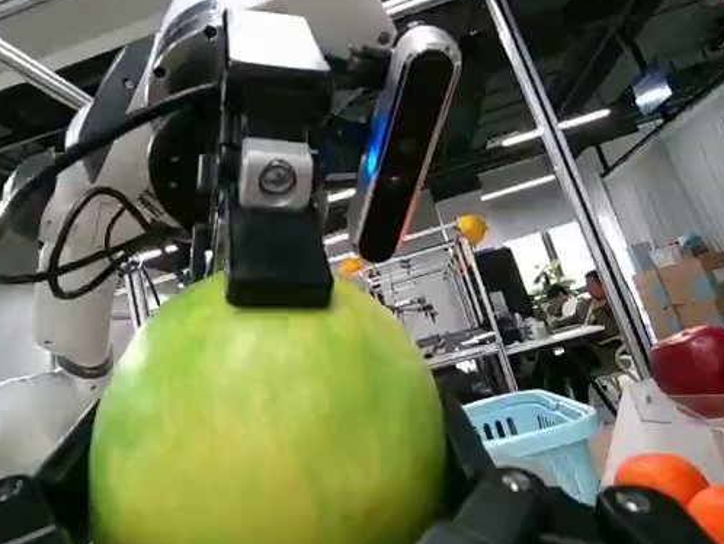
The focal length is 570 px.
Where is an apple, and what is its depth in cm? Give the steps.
Position in the image: (694, 361)
Edge pixels: (693, 328), (699, 413)
Size in the image = sqrt((699 - 693)^2 + (413 - 328)^2) = 85 px
Physical size: about 7.0 cm
Distance from the camera = focal length * physical size / size in the image = 570 * 7.0 / 85 = 46.9 cm
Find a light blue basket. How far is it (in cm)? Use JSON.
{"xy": [541, 434], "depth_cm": 59.5}
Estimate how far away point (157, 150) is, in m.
0.248
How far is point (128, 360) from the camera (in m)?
0.115
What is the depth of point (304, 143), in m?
0.134
